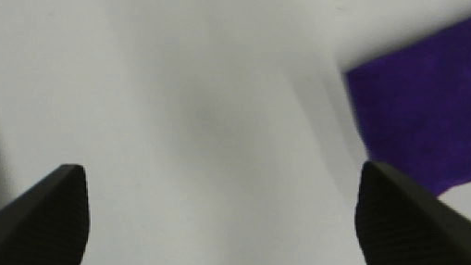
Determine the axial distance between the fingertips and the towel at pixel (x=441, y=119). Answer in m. 0.221
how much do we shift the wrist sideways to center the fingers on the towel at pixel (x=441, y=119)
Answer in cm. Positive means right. 17.5
